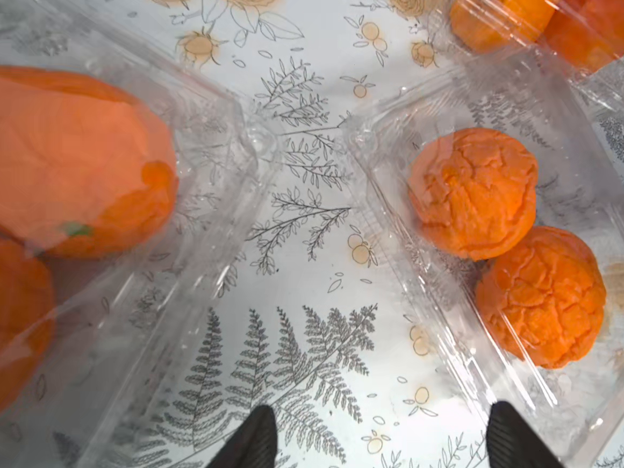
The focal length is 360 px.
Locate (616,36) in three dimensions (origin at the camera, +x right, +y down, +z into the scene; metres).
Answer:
(0.195, -0.119, 0.195)

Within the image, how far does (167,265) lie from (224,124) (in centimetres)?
7.1

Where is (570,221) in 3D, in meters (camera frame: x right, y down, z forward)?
(0.189, -0.008, 0.236)

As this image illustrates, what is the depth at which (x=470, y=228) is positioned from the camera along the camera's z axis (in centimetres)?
16.3

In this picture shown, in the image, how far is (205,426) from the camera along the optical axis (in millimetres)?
174

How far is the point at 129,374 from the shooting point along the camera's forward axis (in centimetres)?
17.2

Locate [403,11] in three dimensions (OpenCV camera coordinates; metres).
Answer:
(0.063, -0.142, 0.232)

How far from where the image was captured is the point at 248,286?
0.19 meters

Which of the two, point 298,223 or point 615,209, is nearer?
point 298,223

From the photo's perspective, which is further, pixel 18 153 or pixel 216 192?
pixel 216 192

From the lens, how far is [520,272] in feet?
0.55

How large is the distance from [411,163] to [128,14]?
0.17 meters

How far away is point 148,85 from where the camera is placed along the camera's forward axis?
0.627 feet

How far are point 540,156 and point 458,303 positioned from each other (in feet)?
0.41

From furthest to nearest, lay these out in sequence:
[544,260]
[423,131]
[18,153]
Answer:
[423,131] > [544,260] > [18,153]

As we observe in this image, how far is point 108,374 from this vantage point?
170 millimetres

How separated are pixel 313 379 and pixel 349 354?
21 millimetres

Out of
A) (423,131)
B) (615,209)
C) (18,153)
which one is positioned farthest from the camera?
(615,209)

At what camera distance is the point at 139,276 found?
178 mm

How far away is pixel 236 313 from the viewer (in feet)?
0.60

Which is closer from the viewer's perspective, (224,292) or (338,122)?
(224,292)

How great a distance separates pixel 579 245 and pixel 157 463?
0.22 m

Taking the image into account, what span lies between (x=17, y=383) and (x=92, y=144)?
0.08 meters
